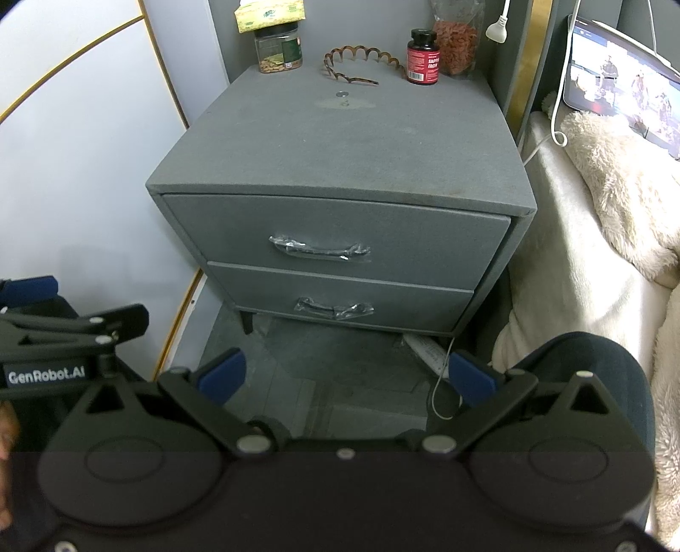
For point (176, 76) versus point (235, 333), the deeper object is point (235, 333).
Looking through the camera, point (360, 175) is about 32 cm away.
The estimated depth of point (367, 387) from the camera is 68 cm.
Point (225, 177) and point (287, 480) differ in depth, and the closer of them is point (287, 480).
